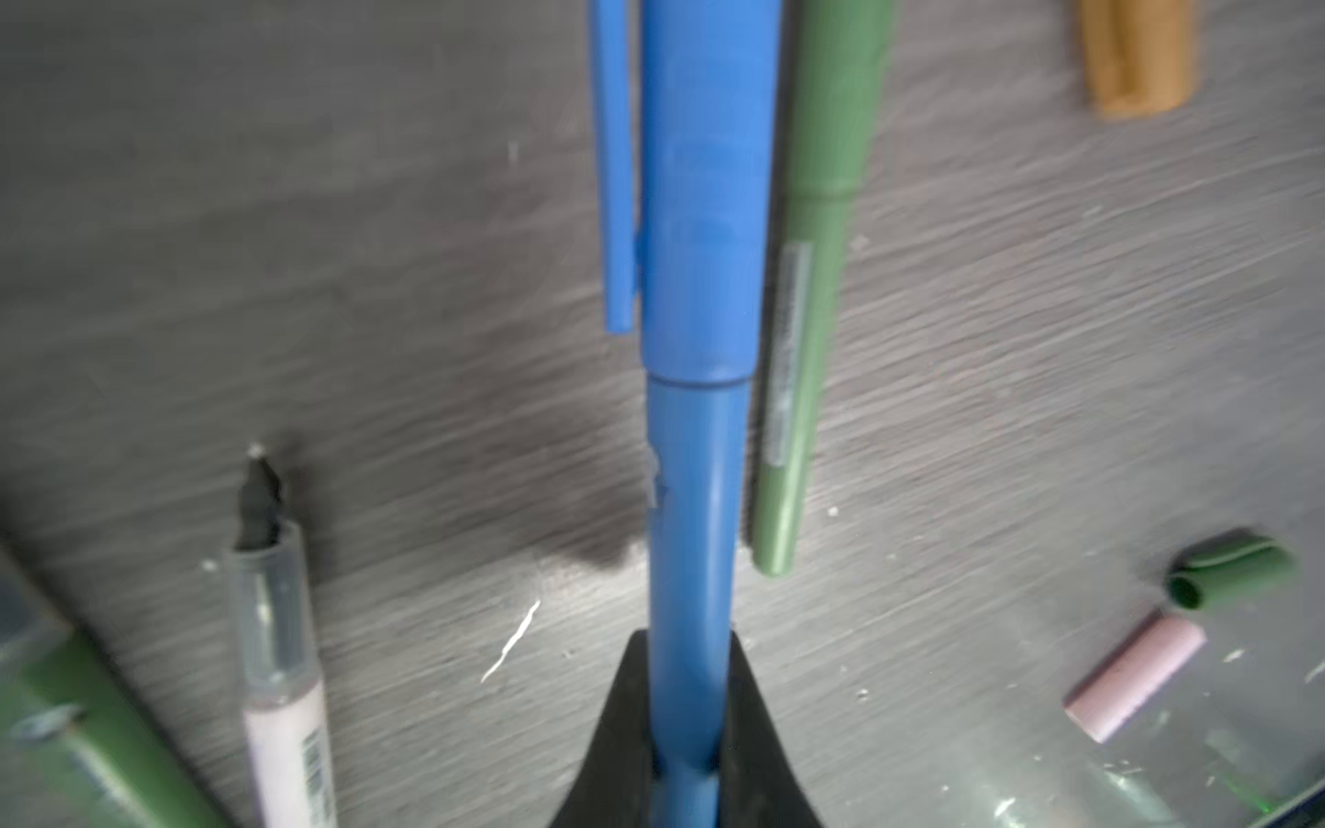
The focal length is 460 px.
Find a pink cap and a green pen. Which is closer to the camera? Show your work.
Pink cap: pixel (1166, 642), depth: about 18.1 cm
Green pen: pixel (844, 27), depth: about 7.5 cm
Comparison: 7.5 < 18.1
Answer: green pen
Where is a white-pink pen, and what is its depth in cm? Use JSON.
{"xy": [264, 562], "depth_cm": 7.7}
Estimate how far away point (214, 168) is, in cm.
6.6
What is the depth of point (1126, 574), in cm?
17.2
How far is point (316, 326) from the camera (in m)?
0.075
